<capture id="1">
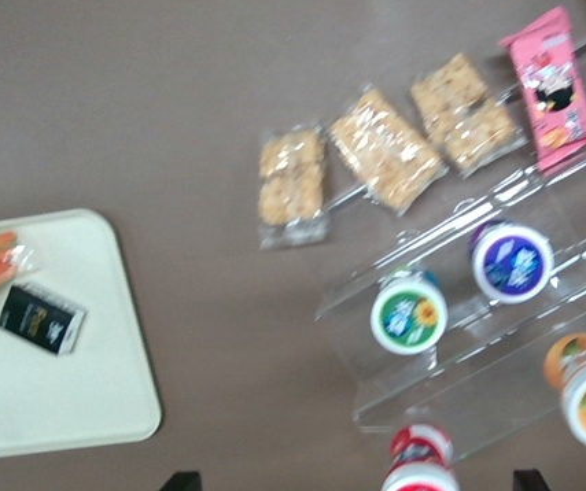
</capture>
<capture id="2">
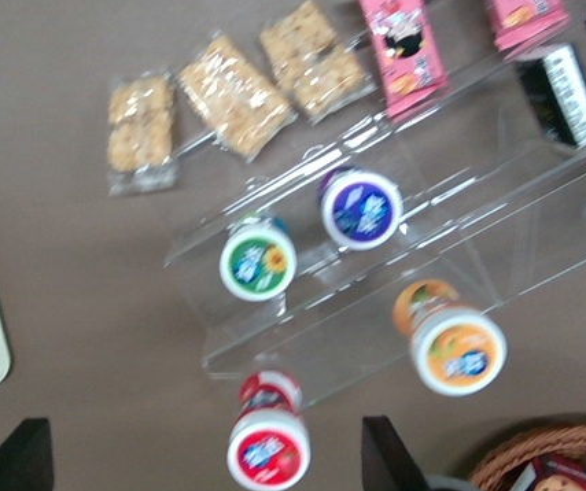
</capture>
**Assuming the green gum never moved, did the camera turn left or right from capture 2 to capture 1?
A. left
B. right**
A. left

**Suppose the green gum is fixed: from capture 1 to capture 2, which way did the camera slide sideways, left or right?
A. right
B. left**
A. right

